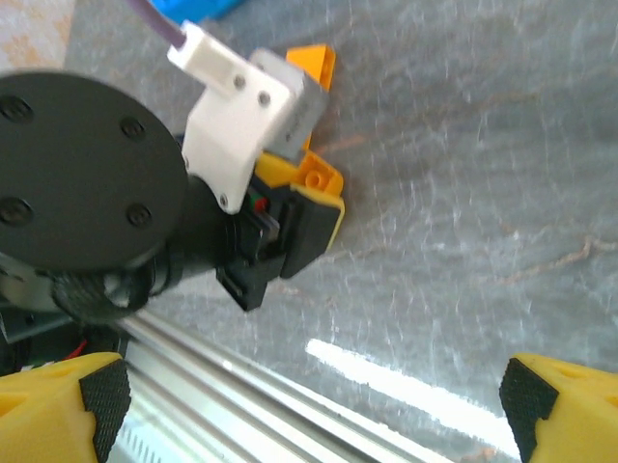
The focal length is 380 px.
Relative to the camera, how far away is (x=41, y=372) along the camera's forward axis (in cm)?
7.8

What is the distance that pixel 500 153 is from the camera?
223mm

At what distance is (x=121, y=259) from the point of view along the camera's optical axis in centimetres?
9.6

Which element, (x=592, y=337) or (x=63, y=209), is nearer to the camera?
(x=63, y=209)

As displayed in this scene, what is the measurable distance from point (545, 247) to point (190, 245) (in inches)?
7.36

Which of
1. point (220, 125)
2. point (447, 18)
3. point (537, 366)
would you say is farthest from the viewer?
point (447, 18)

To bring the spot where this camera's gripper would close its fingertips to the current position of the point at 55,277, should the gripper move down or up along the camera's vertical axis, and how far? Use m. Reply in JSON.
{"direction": "up", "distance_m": 0.023}

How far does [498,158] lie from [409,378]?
14.7 cm

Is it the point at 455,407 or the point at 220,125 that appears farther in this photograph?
the point at 455,407

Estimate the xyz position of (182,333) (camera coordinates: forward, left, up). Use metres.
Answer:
(0.370, 0.129, -0.103)

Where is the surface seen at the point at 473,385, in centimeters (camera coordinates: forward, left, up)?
(21.8, -9.4, -9.2)

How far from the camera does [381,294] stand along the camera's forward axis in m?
0.256

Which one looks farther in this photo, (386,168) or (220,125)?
(386,168)

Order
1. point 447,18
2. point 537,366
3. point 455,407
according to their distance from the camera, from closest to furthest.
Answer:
point 537,366 → point 455,407 → point 447,18

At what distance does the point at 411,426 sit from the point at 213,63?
236 mm

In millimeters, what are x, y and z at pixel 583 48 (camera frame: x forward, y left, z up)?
(204, -148, 98)

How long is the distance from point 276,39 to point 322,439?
33.2cm

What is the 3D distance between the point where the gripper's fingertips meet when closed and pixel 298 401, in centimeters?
21.6

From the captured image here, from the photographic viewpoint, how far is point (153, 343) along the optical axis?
1.294ft

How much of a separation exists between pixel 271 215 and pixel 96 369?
12.9 cm

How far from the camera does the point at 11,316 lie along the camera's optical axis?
0.448 feet

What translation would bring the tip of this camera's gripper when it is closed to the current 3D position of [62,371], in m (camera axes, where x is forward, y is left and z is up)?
(-0.014, 0.053, 0.005)

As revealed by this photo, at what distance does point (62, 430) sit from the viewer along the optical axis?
0.232 ft

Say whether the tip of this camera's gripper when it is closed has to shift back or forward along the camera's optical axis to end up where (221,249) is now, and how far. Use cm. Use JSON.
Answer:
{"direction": "forward", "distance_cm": 10.2}

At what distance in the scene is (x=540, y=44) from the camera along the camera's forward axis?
217 mm

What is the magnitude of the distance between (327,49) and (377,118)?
0.069 metres

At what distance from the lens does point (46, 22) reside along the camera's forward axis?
640mm
